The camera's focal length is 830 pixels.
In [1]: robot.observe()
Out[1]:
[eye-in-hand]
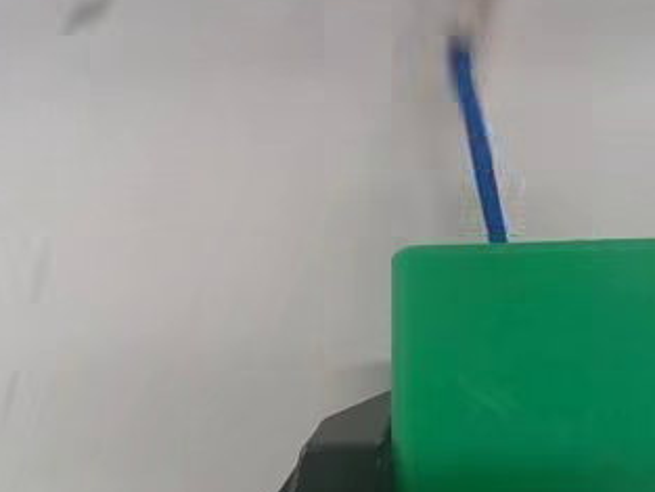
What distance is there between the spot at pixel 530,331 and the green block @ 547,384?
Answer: Approximately 0.5 cm.
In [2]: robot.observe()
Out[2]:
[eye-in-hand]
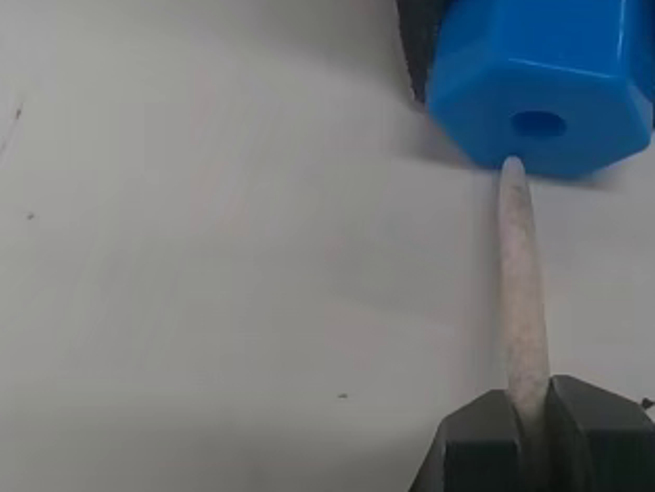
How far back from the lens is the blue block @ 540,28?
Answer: 10.3 cm from the camera.
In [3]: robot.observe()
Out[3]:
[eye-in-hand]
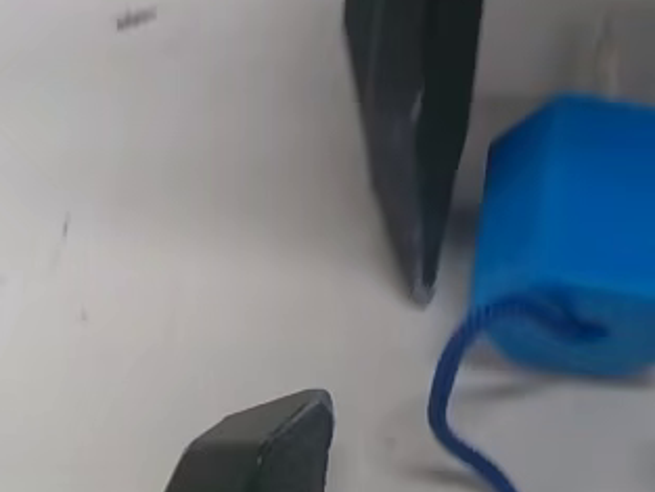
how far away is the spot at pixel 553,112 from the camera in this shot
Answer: Maybe 11.4 cm.
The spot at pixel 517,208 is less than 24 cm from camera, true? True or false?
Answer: true
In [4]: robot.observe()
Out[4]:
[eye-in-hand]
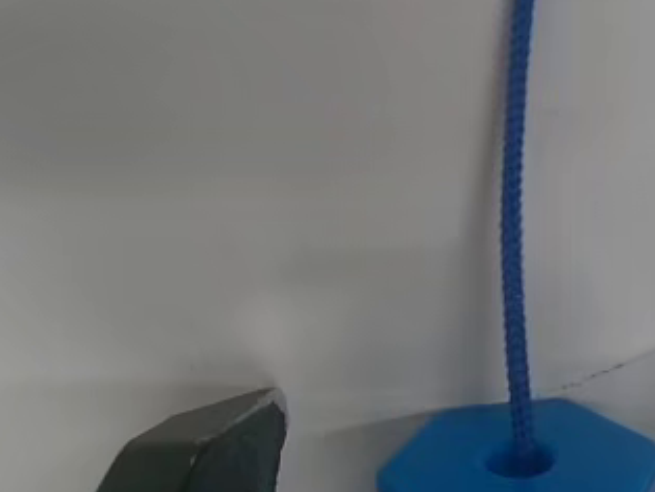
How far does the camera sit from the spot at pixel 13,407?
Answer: I'd estimate 10.9 cm.
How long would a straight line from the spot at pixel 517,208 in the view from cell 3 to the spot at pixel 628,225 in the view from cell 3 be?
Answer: Straight line: 1.5 cm.
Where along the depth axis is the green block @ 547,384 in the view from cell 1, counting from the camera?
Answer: Around 7.2 cm.
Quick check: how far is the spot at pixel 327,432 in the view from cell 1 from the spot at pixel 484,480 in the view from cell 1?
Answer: roughly 1.6 cm
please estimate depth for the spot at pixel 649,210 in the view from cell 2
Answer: Around 11.9 cm.
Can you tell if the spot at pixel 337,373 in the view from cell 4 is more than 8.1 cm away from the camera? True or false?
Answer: true
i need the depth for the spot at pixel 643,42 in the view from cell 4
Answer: It's 9.3 cm away.
